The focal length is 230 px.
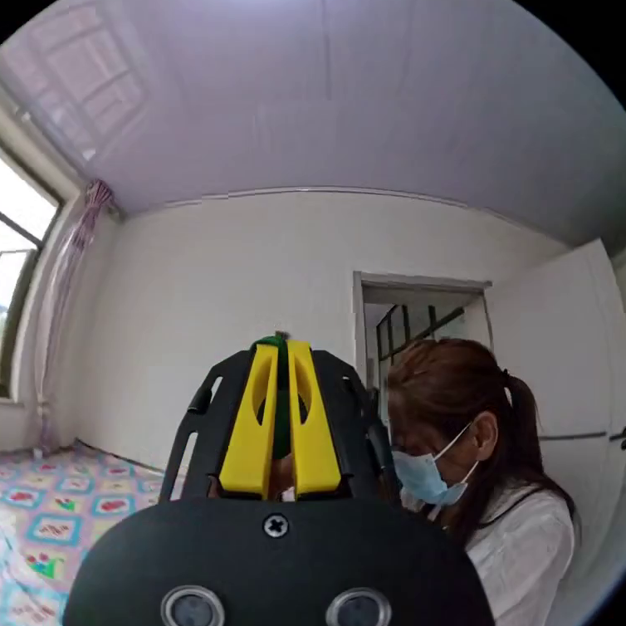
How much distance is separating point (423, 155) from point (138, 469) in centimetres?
342.0

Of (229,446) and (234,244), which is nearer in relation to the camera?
(229,446)

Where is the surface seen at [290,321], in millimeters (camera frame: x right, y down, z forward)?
(-158, 58, 1603)

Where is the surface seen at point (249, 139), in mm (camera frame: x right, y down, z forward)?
(-460, -1425, 1576)

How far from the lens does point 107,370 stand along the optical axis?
1437 mm

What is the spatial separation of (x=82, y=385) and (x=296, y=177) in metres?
2.745

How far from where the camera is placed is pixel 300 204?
6.575 ft

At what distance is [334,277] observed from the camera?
1728 mm

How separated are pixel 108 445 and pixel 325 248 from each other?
242.2cm

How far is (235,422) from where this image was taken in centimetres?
7.1

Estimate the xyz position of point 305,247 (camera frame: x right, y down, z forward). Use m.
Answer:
(-0.057, -0.516, 1.826)

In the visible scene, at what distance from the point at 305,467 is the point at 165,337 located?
1.867 m

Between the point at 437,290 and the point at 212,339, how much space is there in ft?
5.851

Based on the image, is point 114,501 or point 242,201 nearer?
point 114,501

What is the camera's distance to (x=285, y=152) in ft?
5.666

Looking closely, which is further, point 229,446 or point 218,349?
point 218,349

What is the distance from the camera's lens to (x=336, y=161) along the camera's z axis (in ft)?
5.960

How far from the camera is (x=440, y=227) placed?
1958 millimetres

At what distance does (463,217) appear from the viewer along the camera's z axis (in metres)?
2.037

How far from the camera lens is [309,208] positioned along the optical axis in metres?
1.985

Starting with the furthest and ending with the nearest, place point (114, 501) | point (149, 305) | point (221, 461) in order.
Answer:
point (149, 305), point (114, 501), point (221, 461)

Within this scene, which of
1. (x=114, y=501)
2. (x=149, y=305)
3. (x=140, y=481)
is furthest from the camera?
(x=149, y=305)

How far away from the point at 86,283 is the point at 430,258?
3127 millimetres
